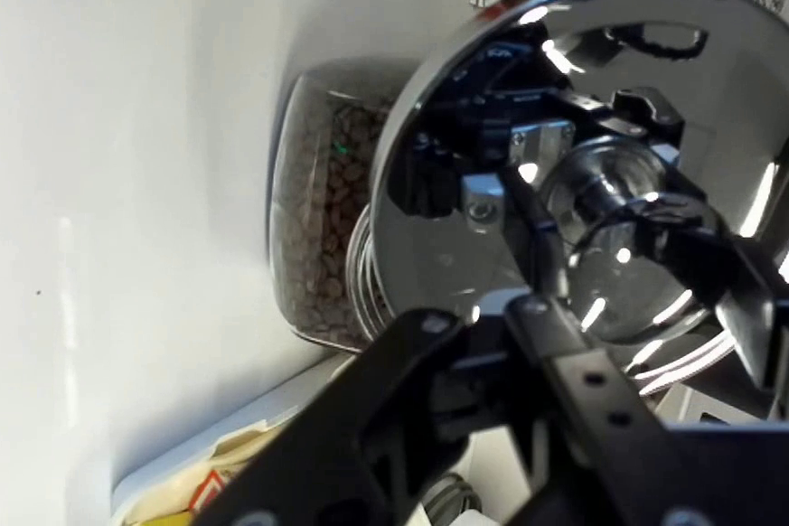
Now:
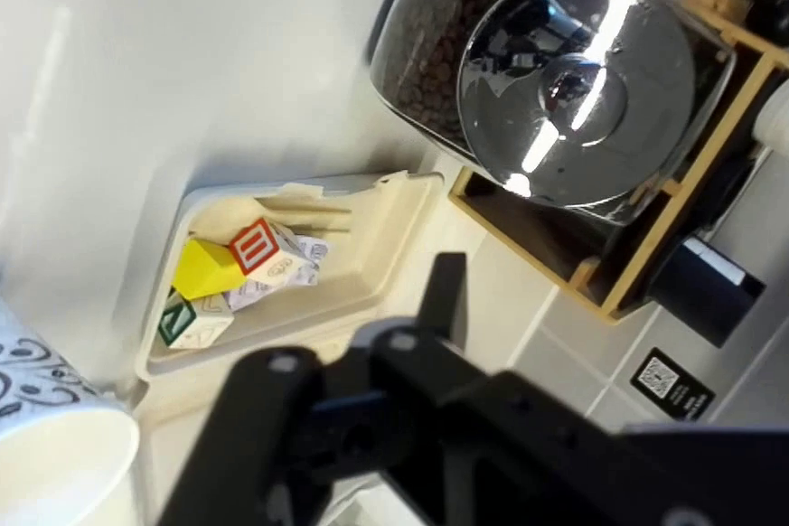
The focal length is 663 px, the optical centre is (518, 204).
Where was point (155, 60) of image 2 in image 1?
[12, 391]
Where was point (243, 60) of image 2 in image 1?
[122, 337]
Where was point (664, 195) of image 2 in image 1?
hidden
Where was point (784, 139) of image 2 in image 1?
hidden
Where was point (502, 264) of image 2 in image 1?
hidden
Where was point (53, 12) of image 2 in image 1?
out of view
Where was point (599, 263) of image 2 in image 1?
hidden
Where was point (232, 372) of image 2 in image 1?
on the gripper
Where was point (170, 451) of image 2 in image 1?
out of view
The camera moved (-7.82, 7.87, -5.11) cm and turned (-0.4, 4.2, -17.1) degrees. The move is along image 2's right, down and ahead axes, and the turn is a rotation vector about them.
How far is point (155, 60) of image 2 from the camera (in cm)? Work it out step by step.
In image 1: (12, 391)
Lens distortion: small
Without the rotation = (12, 391) rotated by (0.4, -4.2, 17.1) degrees = (-104, 224)
Parallax in x = -104 - 155 = -259 px
Pixels from centre = -104 - 518 = -622 px
Depth = (focal length * move right - pixels from centre * move ahead) / parallax = (663 * (-7.82) - (-622) * (-5.11)) / (-259) = (-5184.66 - 3178.42) / (-259) = -8363.08 / (-259) = 32.3 cm
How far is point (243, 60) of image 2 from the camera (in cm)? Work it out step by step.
In image 1: (122, 337)
Lens distortion: small
Without the rotation = (122, 337) rotated by (0.4, -4.2, 17.1) degrees = (31, 203)
Parallax in x = 31 - 243 = -212 px
Pixels from centre = 31 - 518 = -487 px
Depth = (focal length * move right - pixels from centre * move ahead) / parallax = (663 * (-7.82) - (-487) * (-5.11)) / (-212) = (-5184.66 - 2488.57) / (-212) = -7673.23 / (-212) = 36.2 cm
